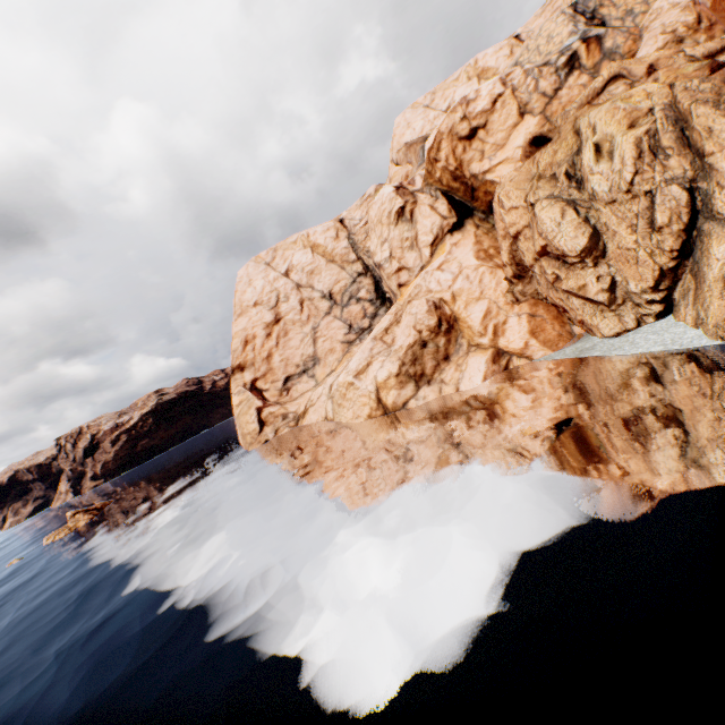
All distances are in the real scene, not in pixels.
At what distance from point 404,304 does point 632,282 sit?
21530 mm

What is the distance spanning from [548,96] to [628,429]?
3555 centimetres

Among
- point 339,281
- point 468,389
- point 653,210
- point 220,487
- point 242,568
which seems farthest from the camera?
point 339,281

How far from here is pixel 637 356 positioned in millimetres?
21484

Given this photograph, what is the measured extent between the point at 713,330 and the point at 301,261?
54.1 meters

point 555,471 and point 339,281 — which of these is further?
point 339,281

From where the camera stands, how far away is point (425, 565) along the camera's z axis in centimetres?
1317

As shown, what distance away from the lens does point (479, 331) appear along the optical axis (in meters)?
32.5

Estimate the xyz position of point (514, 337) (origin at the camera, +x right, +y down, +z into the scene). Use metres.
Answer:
(12.89, -2.16, 30.66)

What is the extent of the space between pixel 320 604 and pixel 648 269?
80.8 feet

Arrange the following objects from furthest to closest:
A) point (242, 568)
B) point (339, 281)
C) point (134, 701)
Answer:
point (339, 281) → point (242, 568) → point (134, 701)

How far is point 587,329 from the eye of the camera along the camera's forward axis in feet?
87.8

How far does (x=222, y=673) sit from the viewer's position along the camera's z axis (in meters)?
12.7

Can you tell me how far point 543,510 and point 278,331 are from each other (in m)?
51.9

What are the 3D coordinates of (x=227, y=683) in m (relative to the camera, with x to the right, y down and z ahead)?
(-4.55, 10.80, 12.19)

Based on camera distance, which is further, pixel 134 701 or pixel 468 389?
pixel 468 389

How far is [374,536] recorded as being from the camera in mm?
16328

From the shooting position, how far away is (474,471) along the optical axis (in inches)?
693

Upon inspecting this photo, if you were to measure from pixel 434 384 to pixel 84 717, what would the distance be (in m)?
27.9

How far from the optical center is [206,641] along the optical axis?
14.8 m

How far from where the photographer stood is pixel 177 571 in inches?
876

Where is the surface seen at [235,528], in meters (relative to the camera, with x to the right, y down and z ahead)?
(-8.65, 11.27, 24.61)

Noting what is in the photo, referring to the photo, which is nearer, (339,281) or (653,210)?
(653,210)
